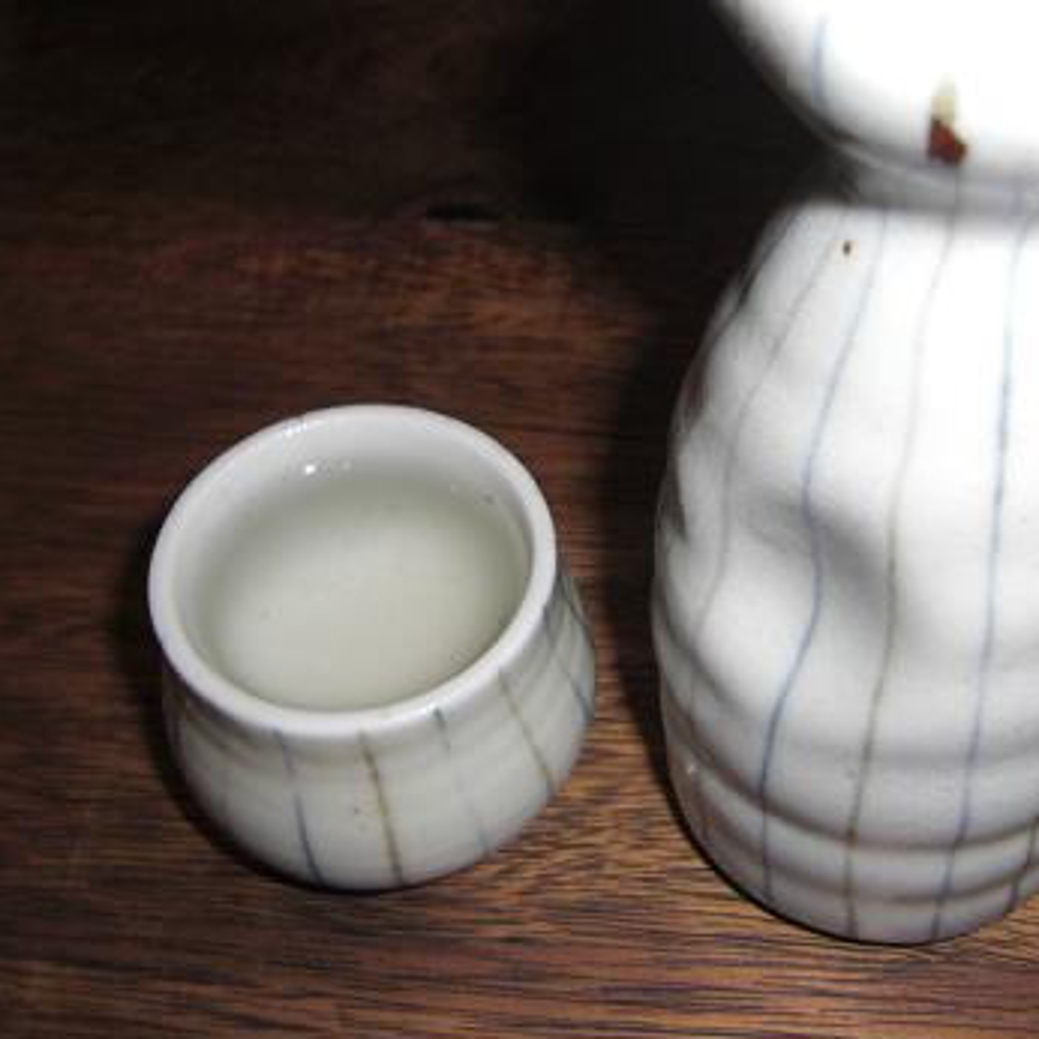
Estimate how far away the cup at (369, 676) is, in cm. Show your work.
Opposite edges: (369, 404), (369, 891)
Physical size ≈ 6.6 cm
Apparent size = 891 − 404 = 487 px
Focal length ≈ 1560 px
Depth = focal length × physical size / apparent size = 1560 × 6.6 / 487 = 21.1 cm
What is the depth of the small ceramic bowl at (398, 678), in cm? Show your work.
Opposite edges: (371, 404), (371, 891)
Physical size ≈ 6.6 cm
Apparent size = 891 − 404 = 487 px
Depth = focal length × physical size / apparent size = 1560 × 6.6 / 487 = 21.1 cm
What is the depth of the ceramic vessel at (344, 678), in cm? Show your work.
Opposite edges: (371, 404), (371, 891)
Physical size ≈ 6.6 cm
Apparent size = 891 − 404 = 487 px
Depth = focal length × physical size / apparent size = 1560 × 6.6 / 487 = 21.1 cm
